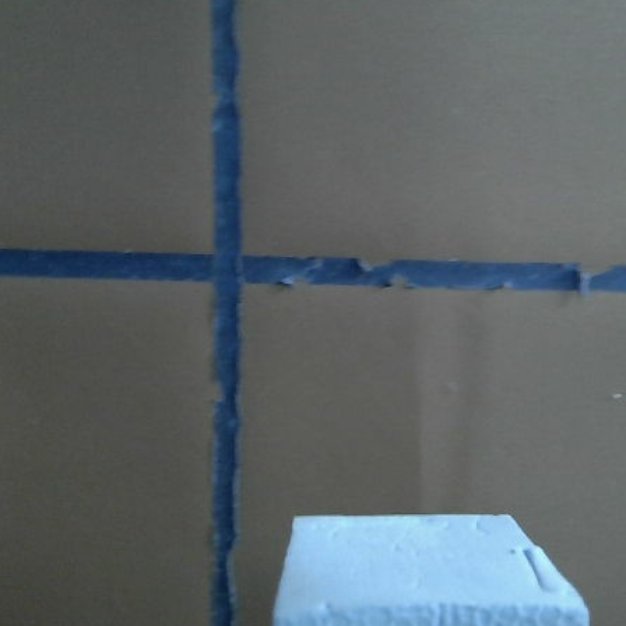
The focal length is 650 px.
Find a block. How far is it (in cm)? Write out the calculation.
Location: (401, 587)
Endpoints: (278, 589), (573, 589)
Span in the image = 573 − 278 = 295 px
Physical span ≈ 6.3 cm
Distance from the camera = focal length × physical span / span in the image = 650 × 6.3 / 295 = 13.9 cm
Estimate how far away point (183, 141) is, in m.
0.229
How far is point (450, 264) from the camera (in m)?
0.231
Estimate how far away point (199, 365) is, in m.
0.231
